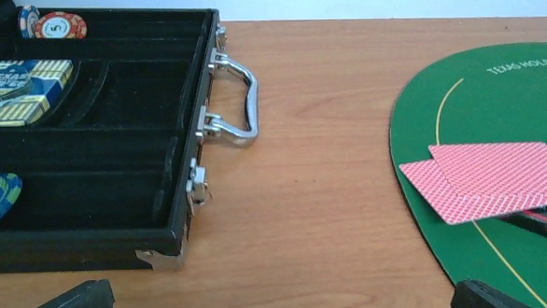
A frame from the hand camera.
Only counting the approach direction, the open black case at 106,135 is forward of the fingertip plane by 15 centimetres.
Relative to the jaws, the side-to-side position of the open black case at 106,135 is 11 centimetres to the left.
